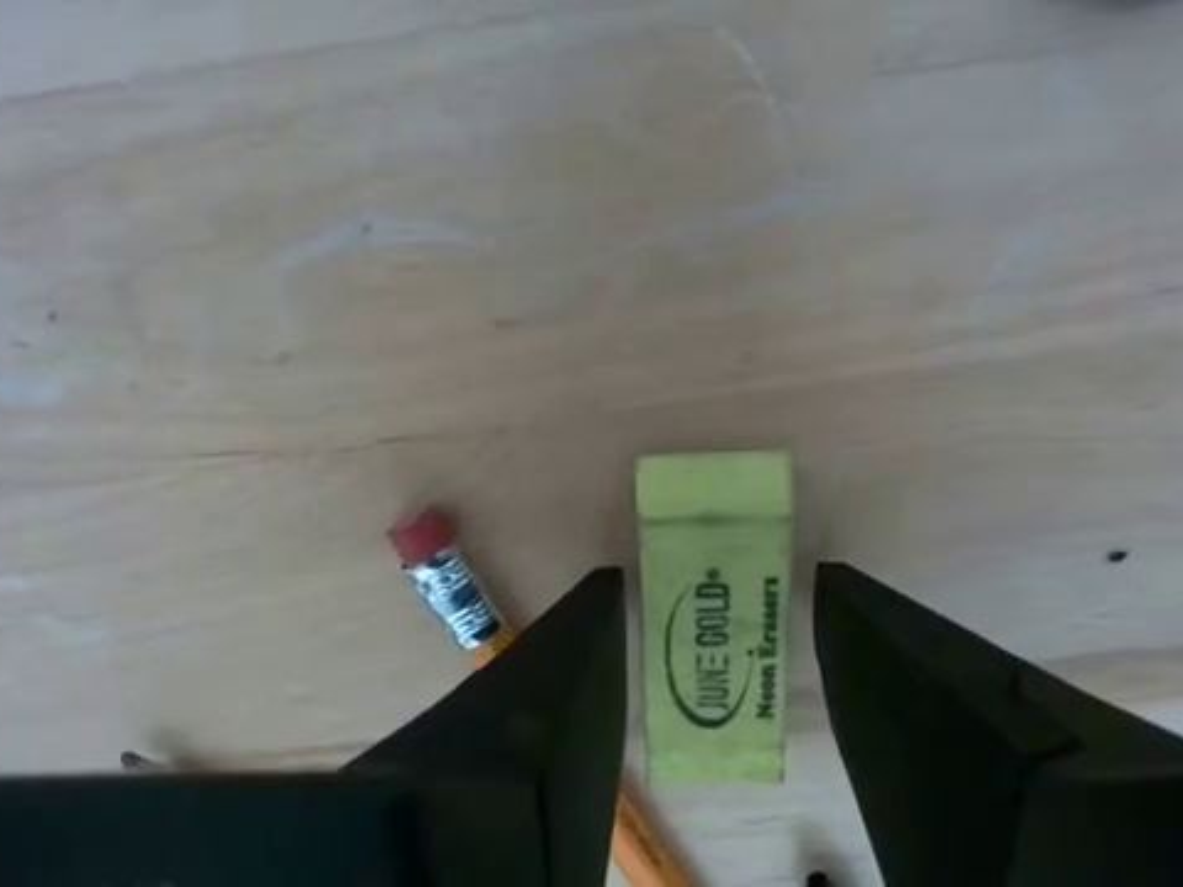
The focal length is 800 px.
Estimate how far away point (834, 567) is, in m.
0.103
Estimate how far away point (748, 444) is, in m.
0.099
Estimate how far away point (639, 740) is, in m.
0.114
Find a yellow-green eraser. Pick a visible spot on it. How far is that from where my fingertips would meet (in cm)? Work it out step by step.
Where the fingertips would meet: at (714, 590), depth: about 11.0 cm
Yellow-green eraser: at (713, 646), depth: about 10.3 cm
Forward = object depth - fingertip depth = 10.3 - 11.0 = -0.7 cm
Right of the fingertips: about -0.1 cm
Down from the fingertips: about 0.6 cm
Distance = sqrt(forward^2 + right^2 + down^2) = sqrt((-0.7)^2 + (-0.1)^2 + 0.6^2) = 0.9 cm
